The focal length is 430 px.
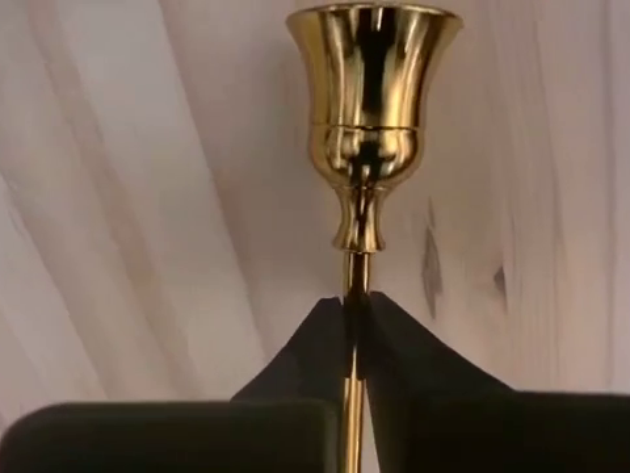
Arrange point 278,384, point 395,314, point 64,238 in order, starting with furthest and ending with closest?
point 64,238 → point 395,314 → point 278,384

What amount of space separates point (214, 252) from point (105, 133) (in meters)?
0.040

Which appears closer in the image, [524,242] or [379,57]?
[379,57]

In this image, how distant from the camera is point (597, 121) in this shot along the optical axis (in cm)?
10.5

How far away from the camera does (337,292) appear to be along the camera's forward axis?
119 mm

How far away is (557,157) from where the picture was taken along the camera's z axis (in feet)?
0.355

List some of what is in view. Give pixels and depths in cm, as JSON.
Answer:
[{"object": "shiny brass candlestick", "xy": [369, 120], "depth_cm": 8.6}]

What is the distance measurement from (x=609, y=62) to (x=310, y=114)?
73mm

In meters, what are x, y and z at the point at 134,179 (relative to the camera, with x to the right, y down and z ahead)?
(-0.046, -0.014, 0.107)

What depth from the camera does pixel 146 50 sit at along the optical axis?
97mm

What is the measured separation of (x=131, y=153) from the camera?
0.344ft

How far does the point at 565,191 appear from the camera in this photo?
11.1 centimetres

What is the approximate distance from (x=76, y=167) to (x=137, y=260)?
0.028 meters

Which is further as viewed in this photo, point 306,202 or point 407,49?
point 306,202

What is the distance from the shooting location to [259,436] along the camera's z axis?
0.114 ft

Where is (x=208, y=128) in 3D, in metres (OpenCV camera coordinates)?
(-0.026, -0.026, 0.103)

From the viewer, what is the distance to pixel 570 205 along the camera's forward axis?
0.369 ft
